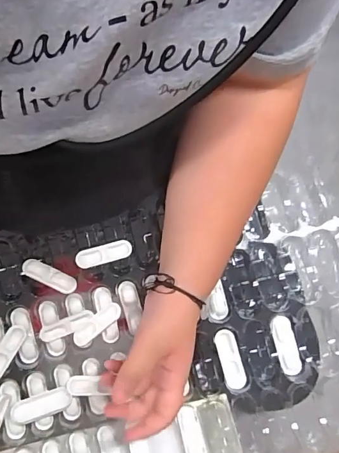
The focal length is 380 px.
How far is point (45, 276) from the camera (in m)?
0.420
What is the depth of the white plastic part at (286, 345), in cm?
41.1
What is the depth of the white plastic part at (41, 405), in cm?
42.4
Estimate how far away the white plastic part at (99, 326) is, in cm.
42.7
